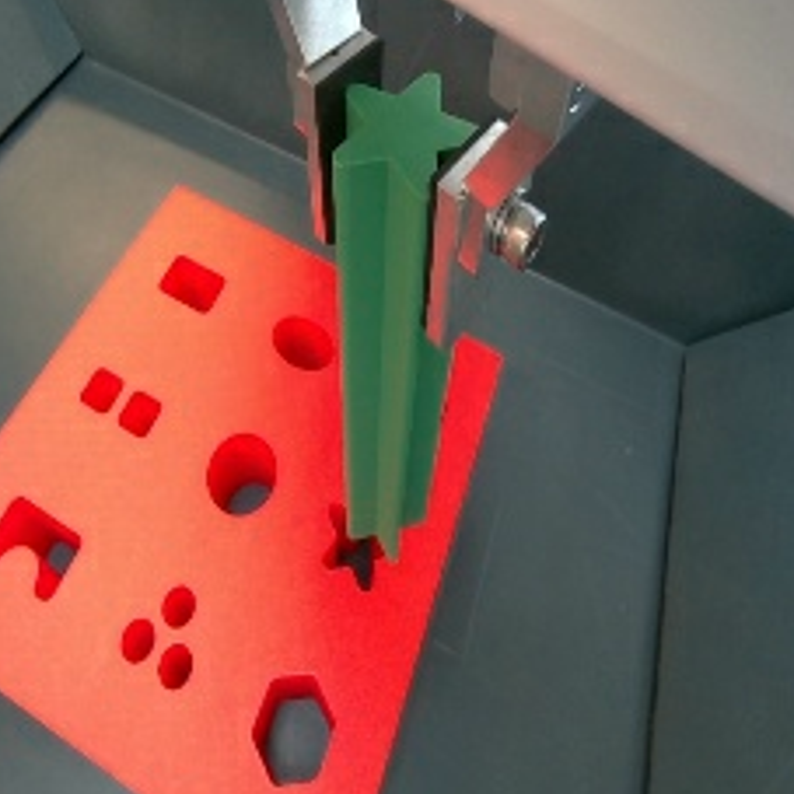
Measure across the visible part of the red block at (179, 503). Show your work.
Actual size ≈ 22.7 cm
Edge pixels: (14, 415), (421, 632)
Apparent size = sqrt((421 - 14)^2 + (632 - 415)^2) = 461 px
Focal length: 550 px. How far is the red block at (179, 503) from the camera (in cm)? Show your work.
Distance from the camera = focal length * actual size / apparent size = 550 * 22.7 / 461 = 27.1 cm
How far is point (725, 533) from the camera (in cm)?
30.9
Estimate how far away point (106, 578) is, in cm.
25.7
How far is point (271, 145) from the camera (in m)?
0.45
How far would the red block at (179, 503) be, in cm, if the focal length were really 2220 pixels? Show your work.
Distance from the camera = focal length * actual size / apparent size = 2220 * 22.7 / 461 = 109.3 cm
